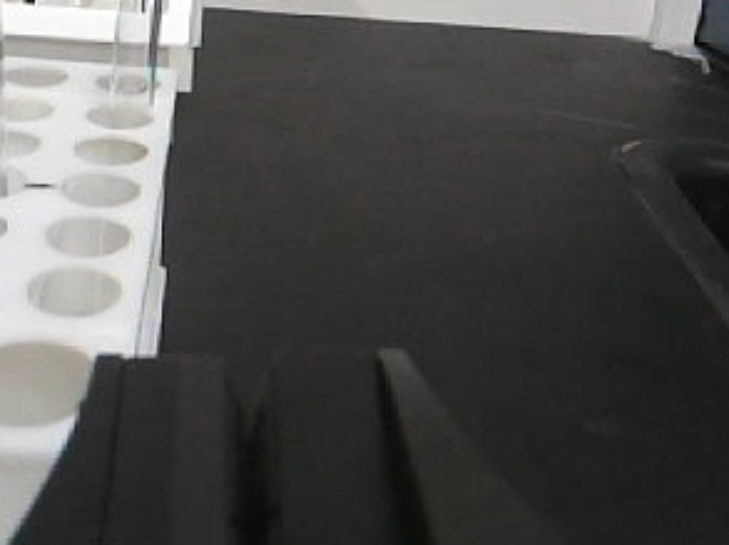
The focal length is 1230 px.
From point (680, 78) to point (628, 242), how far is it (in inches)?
9.75

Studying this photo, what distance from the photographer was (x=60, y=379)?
282 mm

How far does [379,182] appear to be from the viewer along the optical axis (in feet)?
2.02

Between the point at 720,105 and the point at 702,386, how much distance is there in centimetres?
31.6

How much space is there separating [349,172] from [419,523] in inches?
20.95

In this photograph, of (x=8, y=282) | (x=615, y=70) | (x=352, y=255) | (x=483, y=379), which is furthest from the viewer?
(x=615, y=70)

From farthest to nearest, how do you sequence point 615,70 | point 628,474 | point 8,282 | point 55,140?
point 615,70 → point 628,474 → point 55,140 → point 8,282

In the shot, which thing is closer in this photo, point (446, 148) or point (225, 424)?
point (225, 424)

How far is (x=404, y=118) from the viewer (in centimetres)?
69.1

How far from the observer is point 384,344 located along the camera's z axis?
1.597ft

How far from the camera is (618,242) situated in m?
0.59

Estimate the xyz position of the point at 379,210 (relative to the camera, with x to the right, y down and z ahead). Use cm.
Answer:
(0.7, -2.9, 58.7)

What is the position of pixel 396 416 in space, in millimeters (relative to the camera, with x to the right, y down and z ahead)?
(3, 12, 105)

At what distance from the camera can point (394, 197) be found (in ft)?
1.98

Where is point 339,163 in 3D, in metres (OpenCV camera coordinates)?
(-0.012, -0.055, 0.629)

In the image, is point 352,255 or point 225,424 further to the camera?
point 352,255

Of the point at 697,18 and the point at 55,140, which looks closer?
the point at 55,140

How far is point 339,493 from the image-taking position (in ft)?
0.32

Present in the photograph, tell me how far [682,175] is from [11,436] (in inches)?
18.92

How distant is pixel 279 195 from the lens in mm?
588

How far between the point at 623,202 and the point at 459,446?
0.54 meters

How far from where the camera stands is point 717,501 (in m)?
0.43

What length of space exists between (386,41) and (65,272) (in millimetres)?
518
